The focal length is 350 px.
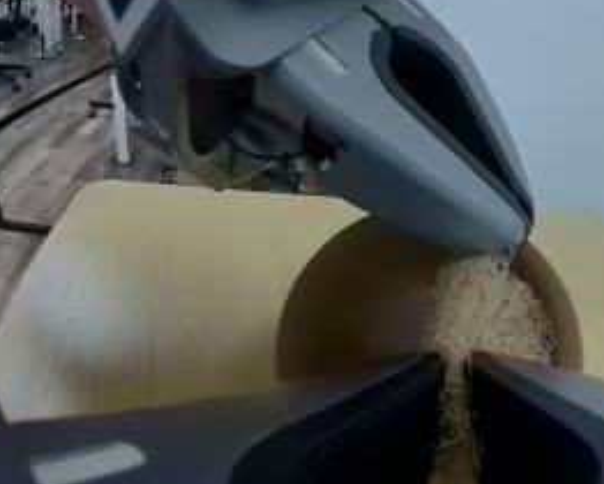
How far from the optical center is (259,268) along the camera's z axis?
23.8 centimetres

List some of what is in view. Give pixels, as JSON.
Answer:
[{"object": "wooden bowl", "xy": [372, 293]}]

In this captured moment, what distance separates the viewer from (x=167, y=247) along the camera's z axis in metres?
0.245

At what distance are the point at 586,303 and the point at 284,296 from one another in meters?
0.240

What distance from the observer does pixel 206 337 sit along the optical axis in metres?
0.196

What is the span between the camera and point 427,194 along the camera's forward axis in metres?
0.081

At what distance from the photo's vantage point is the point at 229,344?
7.62 inches

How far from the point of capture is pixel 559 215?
1.131ft

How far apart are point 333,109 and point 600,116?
51.5 cm

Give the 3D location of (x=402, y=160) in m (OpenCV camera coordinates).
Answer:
(0.022, -0.019, 0.078)

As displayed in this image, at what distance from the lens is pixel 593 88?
1.164 feet

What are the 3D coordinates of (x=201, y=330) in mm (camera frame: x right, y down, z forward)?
(-54, 47, 199)

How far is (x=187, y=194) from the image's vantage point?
0.292m
